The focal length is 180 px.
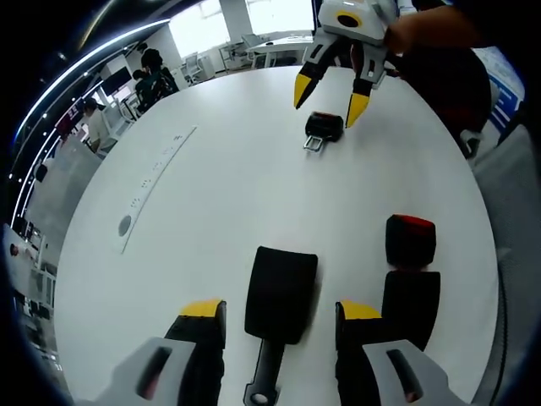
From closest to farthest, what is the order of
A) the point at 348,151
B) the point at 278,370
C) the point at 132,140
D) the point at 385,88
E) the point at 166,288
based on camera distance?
the point at 278,370 → the point at 166,288 → the point at 348,151 → the point at 385,88 → the point at 132,140

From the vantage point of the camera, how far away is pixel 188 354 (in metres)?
0.05

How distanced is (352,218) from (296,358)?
0.14 metres

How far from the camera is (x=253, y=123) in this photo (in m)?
0.28

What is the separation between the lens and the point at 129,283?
0.17 meters

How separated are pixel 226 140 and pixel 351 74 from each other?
448mm

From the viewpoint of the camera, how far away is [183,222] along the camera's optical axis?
20.0 centimetres

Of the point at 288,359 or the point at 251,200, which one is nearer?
the point at 288,359

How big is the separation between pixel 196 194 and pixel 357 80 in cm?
24.8

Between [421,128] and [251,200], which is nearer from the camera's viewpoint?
[251,200]

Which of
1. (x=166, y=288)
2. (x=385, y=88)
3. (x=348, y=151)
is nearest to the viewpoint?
(x=166, y=288)

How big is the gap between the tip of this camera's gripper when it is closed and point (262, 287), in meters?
0.02

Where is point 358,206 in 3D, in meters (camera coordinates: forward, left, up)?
(0.177, -0.086, 0.010)

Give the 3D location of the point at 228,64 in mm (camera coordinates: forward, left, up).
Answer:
(2922, 1132, 3482)

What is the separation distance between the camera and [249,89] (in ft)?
1.22

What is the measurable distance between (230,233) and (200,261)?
45 mm

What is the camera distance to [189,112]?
36.5 cm

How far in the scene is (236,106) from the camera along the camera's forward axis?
1.069ft

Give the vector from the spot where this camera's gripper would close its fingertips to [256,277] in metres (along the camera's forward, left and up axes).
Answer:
(0.012, 0.019, 0.013)

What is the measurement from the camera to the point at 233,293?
15.3 cm

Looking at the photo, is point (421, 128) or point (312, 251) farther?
point (421, 128)

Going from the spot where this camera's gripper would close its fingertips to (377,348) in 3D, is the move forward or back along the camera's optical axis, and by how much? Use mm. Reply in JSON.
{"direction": "back", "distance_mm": 64}

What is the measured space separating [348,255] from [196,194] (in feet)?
0.64

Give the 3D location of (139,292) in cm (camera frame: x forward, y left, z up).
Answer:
(16.2, 17.6, -9.6)

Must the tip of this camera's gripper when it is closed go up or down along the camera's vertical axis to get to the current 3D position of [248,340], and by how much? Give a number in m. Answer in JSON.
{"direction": "down", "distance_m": 0.052}

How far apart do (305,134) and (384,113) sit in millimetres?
179

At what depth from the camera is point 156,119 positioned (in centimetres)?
41.5
